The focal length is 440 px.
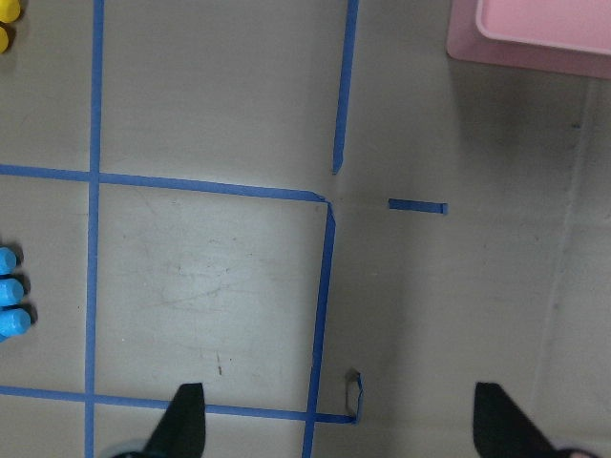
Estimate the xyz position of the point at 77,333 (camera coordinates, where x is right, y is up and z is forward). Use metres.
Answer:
(-0.243, -0.108, 0.467)

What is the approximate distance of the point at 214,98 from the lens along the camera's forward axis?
0.432 metres

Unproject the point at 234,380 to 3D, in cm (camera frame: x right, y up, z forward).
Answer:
(-7.9, -16.0, 47.5)

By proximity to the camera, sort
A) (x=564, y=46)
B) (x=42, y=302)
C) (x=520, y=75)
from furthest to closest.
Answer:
(x=42, y=302), (x=520, y=75), (x=564, y=46)

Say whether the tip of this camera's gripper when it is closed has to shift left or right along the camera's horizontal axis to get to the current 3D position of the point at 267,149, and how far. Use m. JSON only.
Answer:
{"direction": "left", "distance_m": 0.052}

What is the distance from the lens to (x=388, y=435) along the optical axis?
485 millimetres

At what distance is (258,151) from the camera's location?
0.439 metres

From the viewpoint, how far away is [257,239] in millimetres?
453

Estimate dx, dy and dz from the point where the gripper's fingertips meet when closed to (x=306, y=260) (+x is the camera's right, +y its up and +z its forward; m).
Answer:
(-0.014, 0.027, 0.296)

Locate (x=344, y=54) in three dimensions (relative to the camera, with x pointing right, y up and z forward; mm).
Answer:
(35, 170, 426)

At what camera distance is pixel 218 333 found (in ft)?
1.533

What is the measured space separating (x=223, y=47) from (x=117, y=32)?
0.102m

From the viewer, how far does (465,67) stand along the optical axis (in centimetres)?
42.8

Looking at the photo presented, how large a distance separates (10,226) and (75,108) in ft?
0.459

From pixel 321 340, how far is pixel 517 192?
0.252 m

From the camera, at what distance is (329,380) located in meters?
0.475

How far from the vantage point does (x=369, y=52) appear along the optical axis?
1.396ft

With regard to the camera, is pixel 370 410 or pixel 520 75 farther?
pixel 370 410

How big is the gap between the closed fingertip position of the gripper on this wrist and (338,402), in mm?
344

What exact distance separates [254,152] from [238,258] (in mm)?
109

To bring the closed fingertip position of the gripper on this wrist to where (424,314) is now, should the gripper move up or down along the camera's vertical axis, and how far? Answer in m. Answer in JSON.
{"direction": "down", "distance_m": 0.030}

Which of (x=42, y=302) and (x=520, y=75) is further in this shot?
(x=42, y=302)

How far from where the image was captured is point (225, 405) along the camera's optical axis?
0.479m

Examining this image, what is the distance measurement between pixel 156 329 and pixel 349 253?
0.718 ft

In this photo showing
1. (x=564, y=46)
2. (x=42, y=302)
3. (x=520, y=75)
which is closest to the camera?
(x=564, y=46)

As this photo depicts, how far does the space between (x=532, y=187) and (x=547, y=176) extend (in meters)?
0.019

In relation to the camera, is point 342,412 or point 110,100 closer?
point 110,100
